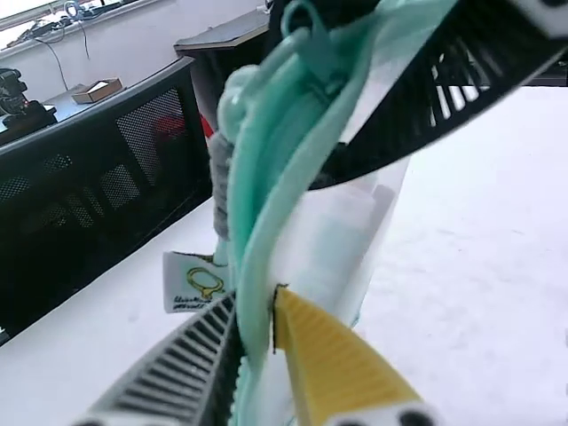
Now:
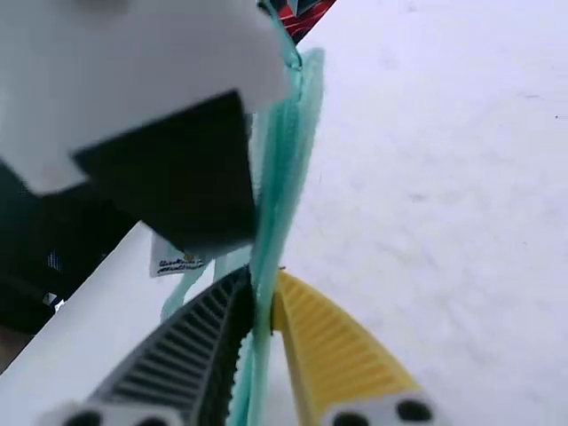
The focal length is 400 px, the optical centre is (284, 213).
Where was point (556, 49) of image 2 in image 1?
[460, 200]
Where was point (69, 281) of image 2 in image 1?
[21, 312]
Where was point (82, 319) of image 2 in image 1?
[47, 347]
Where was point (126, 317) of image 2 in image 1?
[95, 349]
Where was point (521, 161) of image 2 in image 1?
[426, 273]
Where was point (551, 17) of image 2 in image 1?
[461, 176]
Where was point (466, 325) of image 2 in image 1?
hidden
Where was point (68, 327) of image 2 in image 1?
[32, 353]
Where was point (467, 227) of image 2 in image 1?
[385, 313]
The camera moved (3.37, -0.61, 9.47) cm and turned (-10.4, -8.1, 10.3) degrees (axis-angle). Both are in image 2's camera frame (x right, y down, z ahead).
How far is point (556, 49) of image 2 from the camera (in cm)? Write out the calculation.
In image 1: (460, 200)
Lens distortion: small
With the camera's turn undone = (460, 200) rotated by (10.4, 8.1, -10.3) degrees = (527, 82)
Disparity in y = 82 - 49 = 33 px
Pixels from centre = 82 - 213 = -131 px
Depth = (focal length * move down - pixels from centre * move ahead) / disparity = (400 * (-0.61) - (-131) * 9.47) / 33 = (-244 - (-1240.57)) / 33 = 996.57 / 33 = 30.2 cm
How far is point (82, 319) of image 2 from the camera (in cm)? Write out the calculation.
In image 1: (47, 347)
Lens distortion: small
With the camera's turn undone = (47, 347) rotated by (10.4, 8.1, -10.3) degrees = (145, 295)
Disparity in x = 145 - 82 = 63 px
Pixels from centre = 145 - 284 = -139 px
Depth = (focal length * move right - pixels from centre * move ahead) / disparity = (400 * 3.37 - (-139) * 9.47) / 63 = (1348 - (-1316.33)) / 63 = 2664.33 / 63 = 42.3 cm
